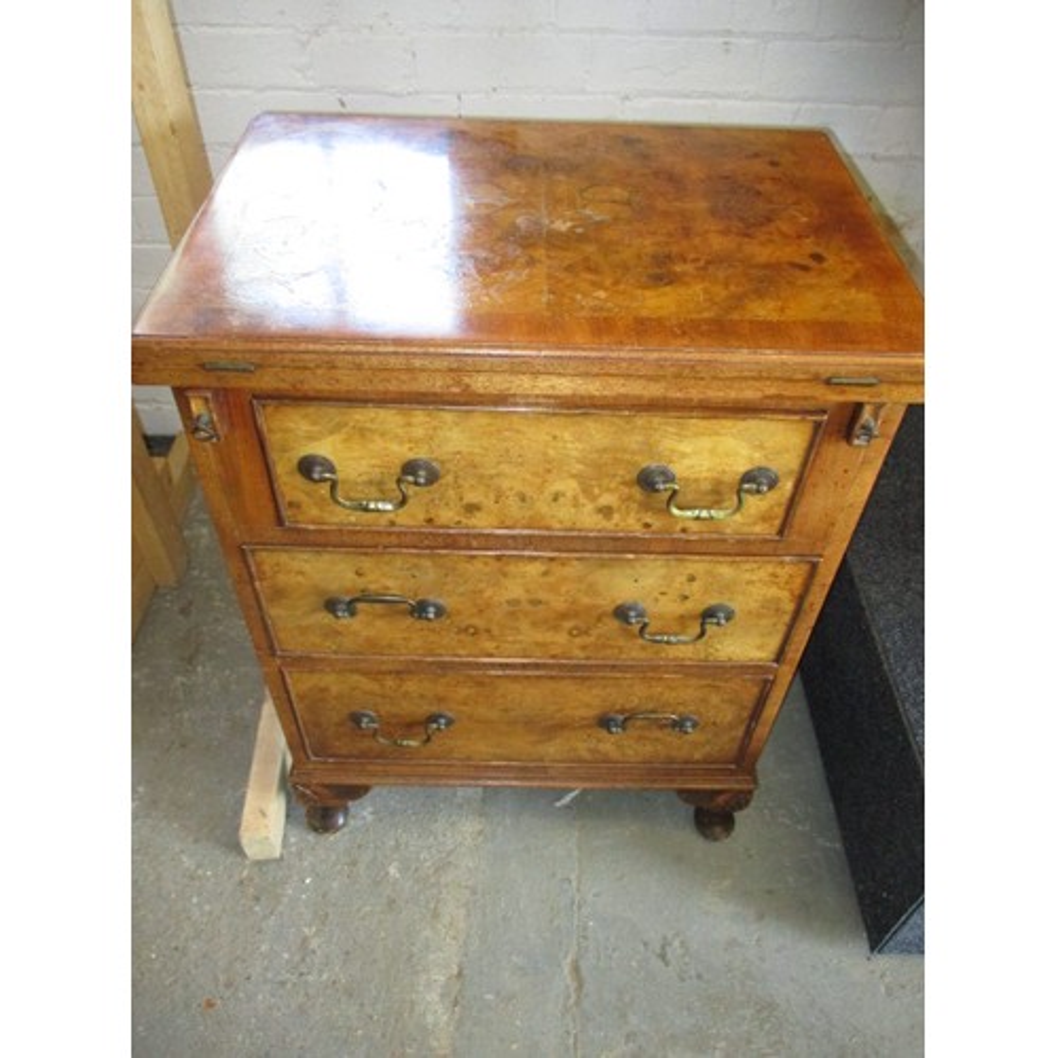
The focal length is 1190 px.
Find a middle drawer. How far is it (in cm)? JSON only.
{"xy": [527, 604], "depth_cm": 103.6}
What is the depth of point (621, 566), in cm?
100.6
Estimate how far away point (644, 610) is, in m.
1.035
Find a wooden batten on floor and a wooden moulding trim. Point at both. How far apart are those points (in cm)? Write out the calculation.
Wooden batten on floor: at (265, 790), depth ≈ 128.7 cm
Wooden moulding trim: at (521, 371), depth ≈ 87.0 cm
Gap across the image ≈ 48.4 cm
Depth gap = 128.7 − 87.0 = 41.7 cm
Distance = √(gap across the image² + depth gap²) = √(48.4² + 41.7²) = 63.9 cm
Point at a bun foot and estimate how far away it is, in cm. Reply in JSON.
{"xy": [326, 805], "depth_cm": 126.7}
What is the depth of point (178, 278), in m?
0.906
